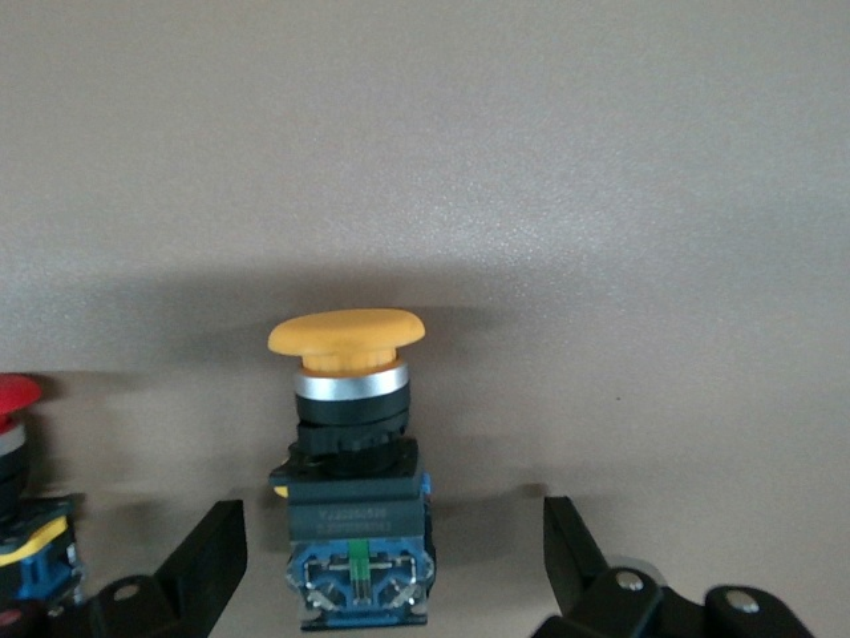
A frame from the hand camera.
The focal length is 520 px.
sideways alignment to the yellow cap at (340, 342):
left 0.01 metres
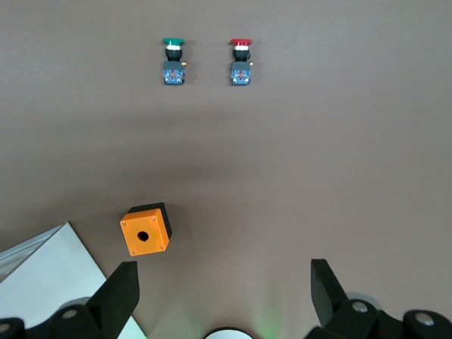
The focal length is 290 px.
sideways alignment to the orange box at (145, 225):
left 0.17 metres
